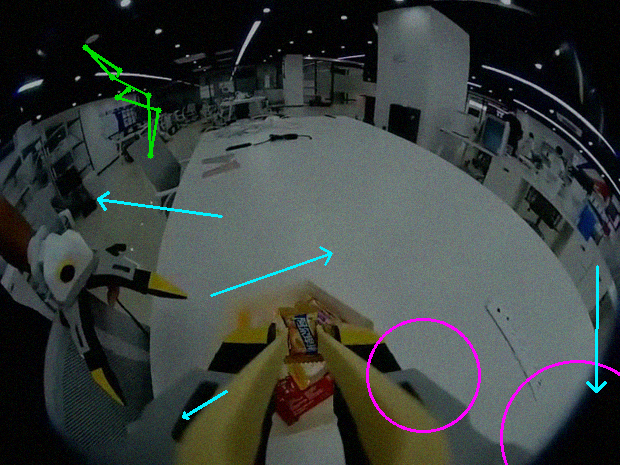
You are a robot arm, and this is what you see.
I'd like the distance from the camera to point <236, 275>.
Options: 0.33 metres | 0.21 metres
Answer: 0.33 metres
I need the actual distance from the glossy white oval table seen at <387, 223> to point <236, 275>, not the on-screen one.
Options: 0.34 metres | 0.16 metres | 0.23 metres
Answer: 0.34 metres
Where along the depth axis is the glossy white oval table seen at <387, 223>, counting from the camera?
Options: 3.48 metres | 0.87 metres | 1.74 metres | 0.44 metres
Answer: 0.44 metres
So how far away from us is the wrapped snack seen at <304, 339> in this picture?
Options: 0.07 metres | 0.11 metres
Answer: 0.11 metres
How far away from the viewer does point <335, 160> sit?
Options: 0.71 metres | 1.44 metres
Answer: 0.71 metres
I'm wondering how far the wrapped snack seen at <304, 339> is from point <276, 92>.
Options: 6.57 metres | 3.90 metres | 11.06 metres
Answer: 6.57 metres
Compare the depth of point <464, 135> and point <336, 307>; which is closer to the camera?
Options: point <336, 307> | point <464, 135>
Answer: point <336, 307>
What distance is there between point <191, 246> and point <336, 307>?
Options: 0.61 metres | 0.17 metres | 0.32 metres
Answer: 0.32 metres
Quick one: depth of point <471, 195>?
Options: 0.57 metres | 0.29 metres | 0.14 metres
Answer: 0.57 metres
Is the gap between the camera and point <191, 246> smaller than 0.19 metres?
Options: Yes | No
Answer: No
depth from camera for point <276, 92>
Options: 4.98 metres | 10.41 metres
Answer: 4.98 metres
